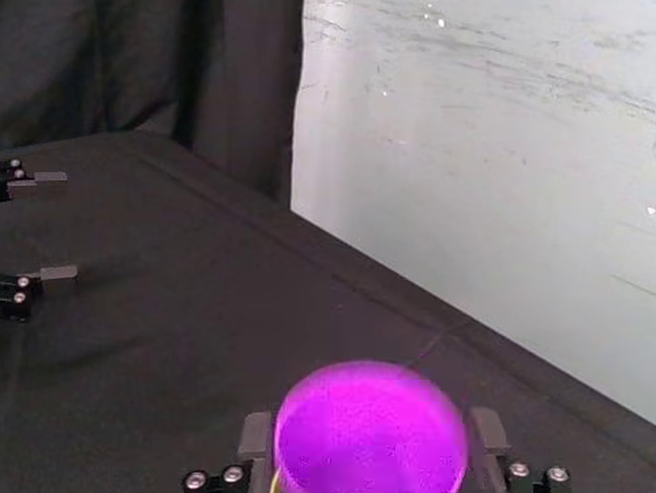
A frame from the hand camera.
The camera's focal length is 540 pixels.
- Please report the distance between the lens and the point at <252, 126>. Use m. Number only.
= 0.824
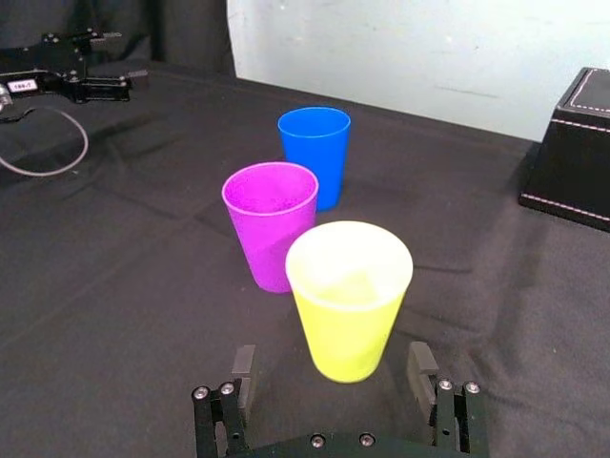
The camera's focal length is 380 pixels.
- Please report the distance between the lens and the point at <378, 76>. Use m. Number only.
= 0.804
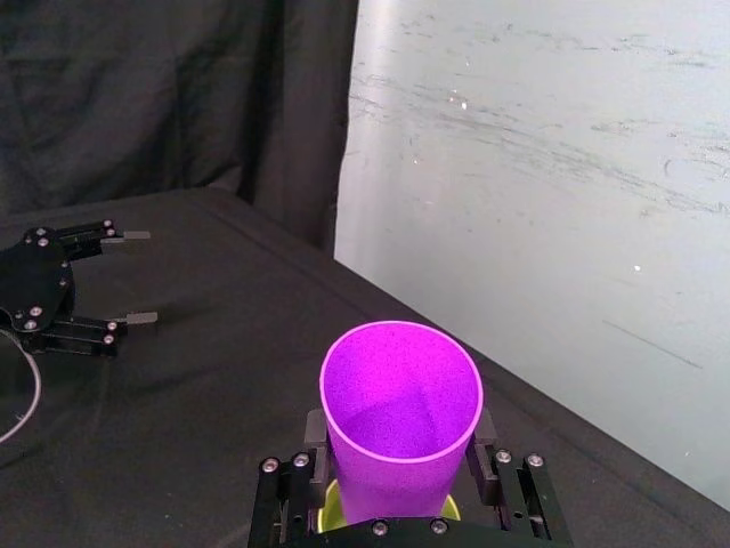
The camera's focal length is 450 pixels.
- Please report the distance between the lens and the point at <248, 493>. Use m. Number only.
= 0.303
